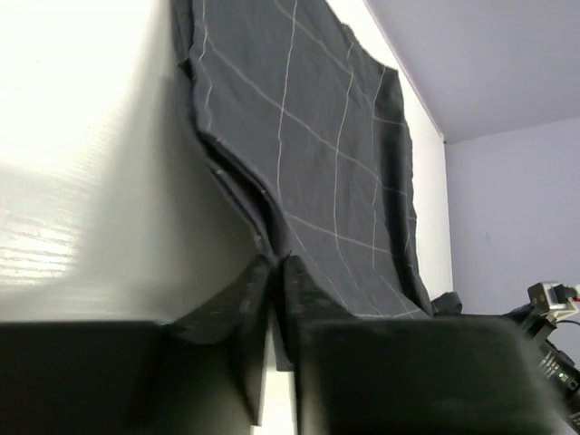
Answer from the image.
Which would the camera see as farther away: the spot at pixel (554, 340) or the spot at pixel (292, 414)?
[A] the spot at pixel (292, 414)
[B] the spot at pixel (554, 340)
Answer:
[B] the spot at pixel (554, 340)
What's the depth to the spot at pixel (414, 92)?
[A] 13.7 inches
[B] 27.3 inches
Answer:
[B] 27.3 inches
From where this photo was taken, how far away is the spot at pixel (236, 149)?
[A] 4.7 inches
[B] 18.0 inches
[C] 35.3 inches
[D] 9.1 inches
Answer:
[D] 9.1 inches
What's the 3D distance the spot at pixel (246, 319) to the spot at pixel (414, 92)?
[A] 7.9 inches
[B] 52.9 inches
[C] 14.9 inches
[D] 28.1 inches
Answer:
[D] 28.1 inches
Find the depth of the spot at pixel (246, 319).
[A] 3.4 inches
[B] 32.3 inches
[C] 15.3 inches
[D] 7.2 inches
Answer:
[A] 3.4 inches
Camera-to-spot at pixel (202, 81) range?
[A] 3.7 inches
[B] 7.9 inches
Answer:
[B] 7.9 inches
How far back from the lens is the spot at pixel (423, 52)?
[A] 47.0 inches
[B] 88.4 inches
[C] 166.4 inches
[D] 25.0 inches
Answer:
[D] 25.0 inches
